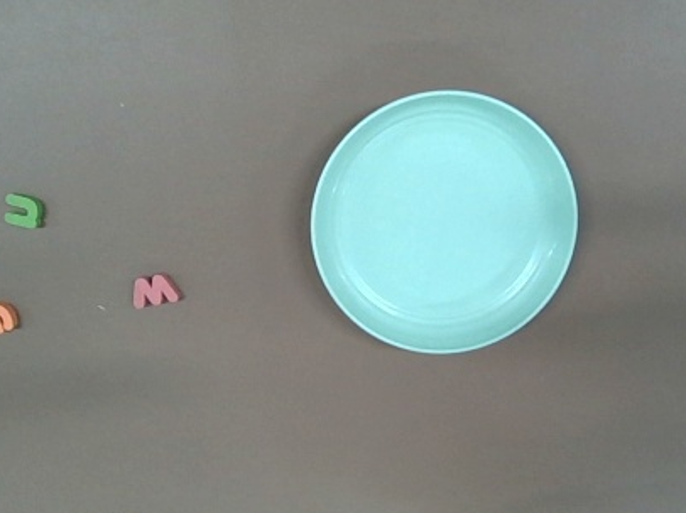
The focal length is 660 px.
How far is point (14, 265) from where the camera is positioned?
0.53 meters

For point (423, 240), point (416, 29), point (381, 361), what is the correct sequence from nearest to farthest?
point (416, 29), point (423, 240), point (381, 361)

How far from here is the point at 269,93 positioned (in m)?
0.49

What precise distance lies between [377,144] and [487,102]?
84 millimetres

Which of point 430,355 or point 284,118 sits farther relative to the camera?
point 430,355

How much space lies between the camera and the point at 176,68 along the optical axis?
0.49 metres

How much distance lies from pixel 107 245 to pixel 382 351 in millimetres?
233

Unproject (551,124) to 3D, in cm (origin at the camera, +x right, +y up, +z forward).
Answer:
(15.7, 9.9, 48.6)

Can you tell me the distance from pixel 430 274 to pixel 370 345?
0.256ft

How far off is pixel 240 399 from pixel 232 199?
16.9cm

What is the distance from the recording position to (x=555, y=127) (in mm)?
486

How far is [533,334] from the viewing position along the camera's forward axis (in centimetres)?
52.8

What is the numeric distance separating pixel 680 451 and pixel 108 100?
552 mm

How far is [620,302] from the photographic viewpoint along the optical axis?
51.8 centimetres

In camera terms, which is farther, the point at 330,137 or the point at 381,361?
the point at 381,361

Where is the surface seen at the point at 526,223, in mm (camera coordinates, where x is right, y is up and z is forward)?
(141, 25, 497)

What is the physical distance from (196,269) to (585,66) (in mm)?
332

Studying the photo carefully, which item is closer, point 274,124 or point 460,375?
point 274,124

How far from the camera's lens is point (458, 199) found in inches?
19.60

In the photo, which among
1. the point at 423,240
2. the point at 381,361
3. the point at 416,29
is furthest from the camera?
the point at 381,361

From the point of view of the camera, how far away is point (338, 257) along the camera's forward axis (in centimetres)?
50.7

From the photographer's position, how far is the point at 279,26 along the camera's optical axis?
1.568 ft

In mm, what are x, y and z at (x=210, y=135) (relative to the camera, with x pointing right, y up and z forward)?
(-98, 89, 499)
